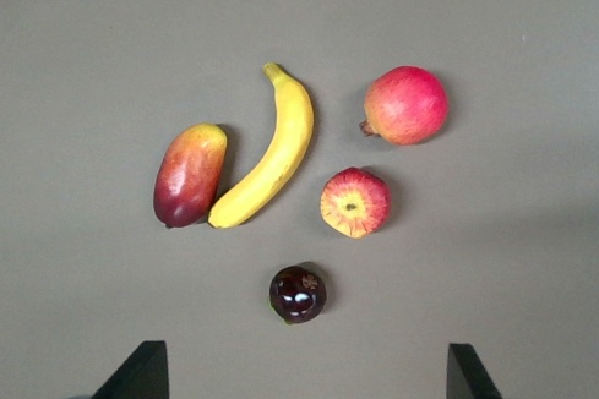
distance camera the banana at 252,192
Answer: About 50.1 cm
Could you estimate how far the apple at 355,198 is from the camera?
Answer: About 45.6 cm
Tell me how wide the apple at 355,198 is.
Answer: About 6.6 cm
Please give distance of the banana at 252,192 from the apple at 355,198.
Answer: About 11.6 cm
